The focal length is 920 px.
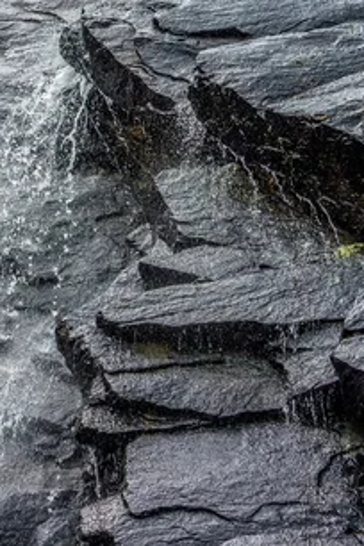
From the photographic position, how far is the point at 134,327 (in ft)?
23.8

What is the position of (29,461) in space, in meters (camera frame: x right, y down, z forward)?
(-1.20, 1.46, 7.42)

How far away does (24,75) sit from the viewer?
11088mm

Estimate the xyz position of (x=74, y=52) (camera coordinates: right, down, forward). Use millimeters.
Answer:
(-1242, -2529, 10412)

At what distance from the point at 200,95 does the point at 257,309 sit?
267 cm

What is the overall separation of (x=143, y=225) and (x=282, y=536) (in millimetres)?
4189

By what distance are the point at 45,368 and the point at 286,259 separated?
226 centimetres

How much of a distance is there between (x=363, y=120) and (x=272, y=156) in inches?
35.7

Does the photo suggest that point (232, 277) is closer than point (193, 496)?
No

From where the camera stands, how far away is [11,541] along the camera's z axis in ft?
22.5

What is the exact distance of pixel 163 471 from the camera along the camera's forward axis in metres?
6.42

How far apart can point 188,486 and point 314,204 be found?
289cm

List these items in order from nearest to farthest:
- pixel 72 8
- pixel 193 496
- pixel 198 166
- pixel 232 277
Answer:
pixel 193 496
pixel 232 277
pixel 198 166
pixel 72 8

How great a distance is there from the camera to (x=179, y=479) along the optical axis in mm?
6349

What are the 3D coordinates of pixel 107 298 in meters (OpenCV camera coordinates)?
(-0.62, 0.21, 7.84)

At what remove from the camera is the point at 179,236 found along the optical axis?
822 centimetres

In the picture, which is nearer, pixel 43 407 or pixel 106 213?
pixel 43 407

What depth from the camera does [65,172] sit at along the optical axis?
10.2m

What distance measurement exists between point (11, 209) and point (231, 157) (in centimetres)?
251

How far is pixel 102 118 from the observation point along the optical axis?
33.1 ft

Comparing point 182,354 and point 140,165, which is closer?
point 182,354

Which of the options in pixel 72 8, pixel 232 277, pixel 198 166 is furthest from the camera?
pixel 72 8

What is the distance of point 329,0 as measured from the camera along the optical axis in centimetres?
994
